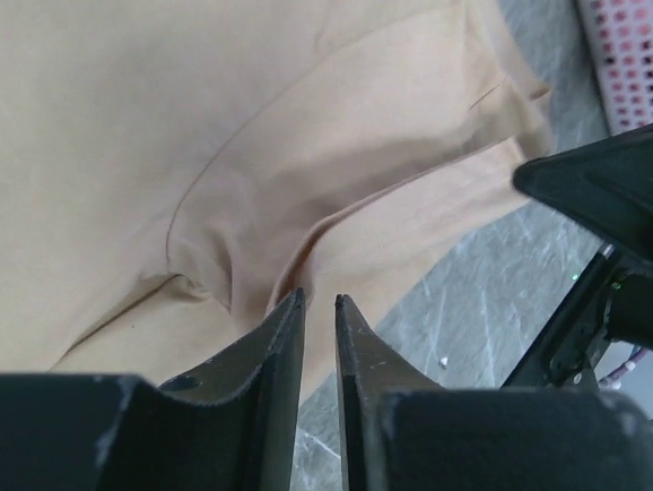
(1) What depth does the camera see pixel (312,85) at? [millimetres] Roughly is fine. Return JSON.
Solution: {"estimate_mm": 215}
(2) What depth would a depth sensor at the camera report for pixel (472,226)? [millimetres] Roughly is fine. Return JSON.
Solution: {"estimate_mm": 248}
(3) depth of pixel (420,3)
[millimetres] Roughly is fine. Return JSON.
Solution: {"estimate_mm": 240}
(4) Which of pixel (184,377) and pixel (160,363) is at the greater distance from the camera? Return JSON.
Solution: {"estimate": "pixel (160,363)"}
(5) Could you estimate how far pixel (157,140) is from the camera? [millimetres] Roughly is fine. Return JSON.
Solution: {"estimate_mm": 182}
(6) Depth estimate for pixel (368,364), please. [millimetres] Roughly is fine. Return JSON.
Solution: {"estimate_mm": 87}
